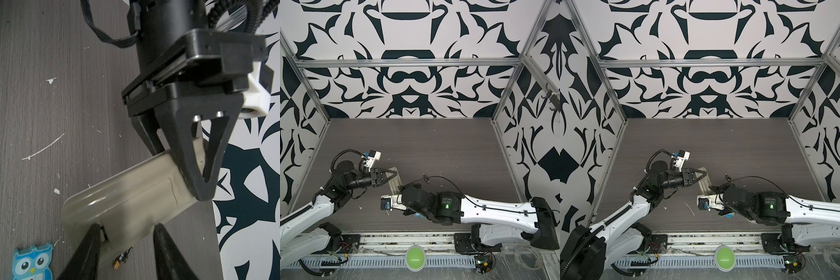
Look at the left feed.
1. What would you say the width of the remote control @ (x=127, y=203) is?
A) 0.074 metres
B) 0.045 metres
B
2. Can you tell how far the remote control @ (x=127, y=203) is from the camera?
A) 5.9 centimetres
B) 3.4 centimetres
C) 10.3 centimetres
C
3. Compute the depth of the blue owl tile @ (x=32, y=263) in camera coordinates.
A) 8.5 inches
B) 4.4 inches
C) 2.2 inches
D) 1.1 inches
A
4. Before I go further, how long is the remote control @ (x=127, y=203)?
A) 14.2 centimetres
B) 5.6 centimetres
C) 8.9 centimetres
C
